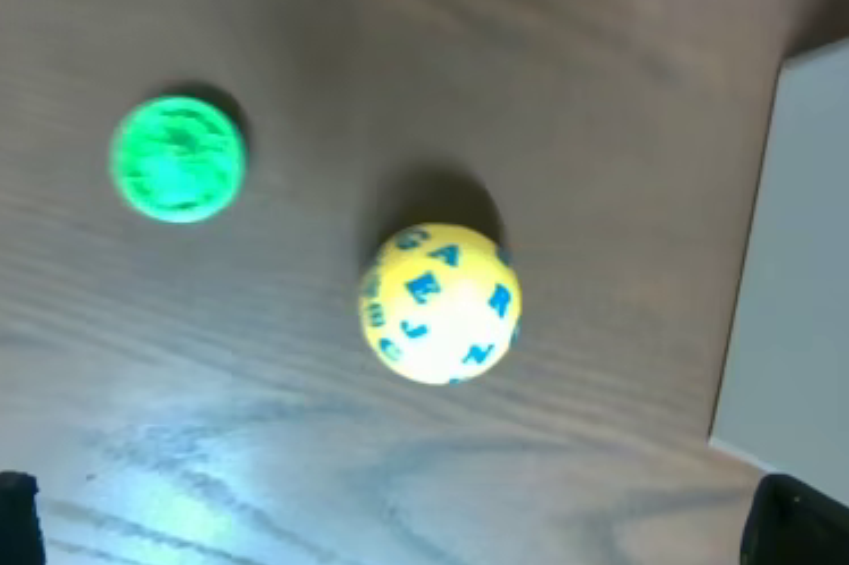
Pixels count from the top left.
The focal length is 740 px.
Input: The green round toy located at (178, 148) from the ball located at (439, 305), distance? Roughly is fine.
Output: 13 centimetres
Input: Jaw opening for the ball located at (439, 305)? Roughly is fine.
Output: 6 centimetres
Input: Is the green round toy small enough across to fit a 13 centimetres opening? True or false?
Output: true
